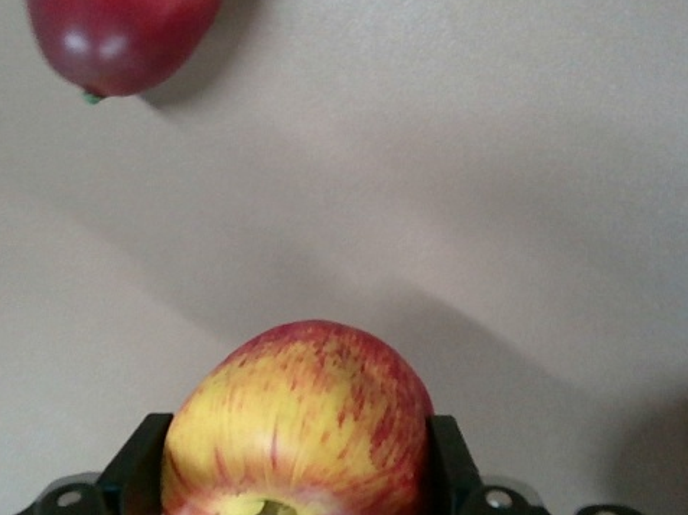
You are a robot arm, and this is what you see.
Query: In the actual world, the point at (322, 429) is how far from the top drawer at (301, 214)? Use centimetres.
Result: not in view
Query: Find an apple and give the pixel.
Result: (299, 447)
Query: Are the camera and the point at (599, 320) more than 9 cm apart? Answer yes or no.
Result: yes
